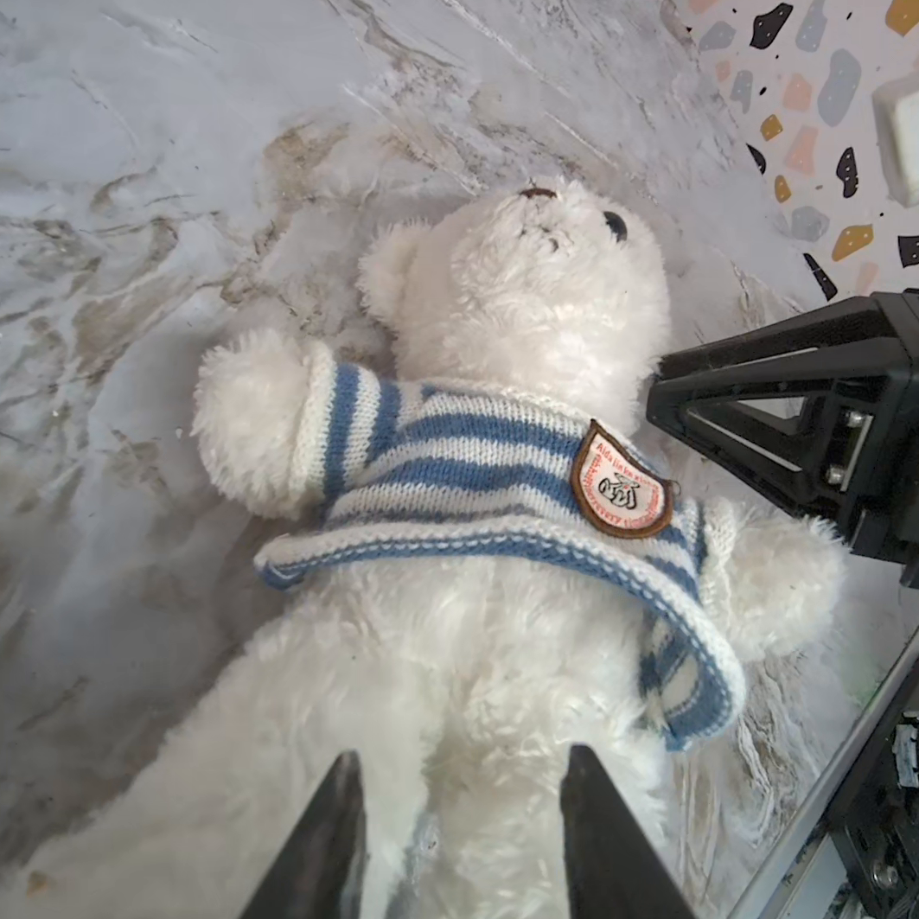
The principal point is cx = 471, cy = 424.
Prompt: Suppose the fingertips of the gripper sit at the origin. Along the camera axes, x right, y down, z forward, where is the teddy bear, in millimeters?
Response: (18, -15, 58)

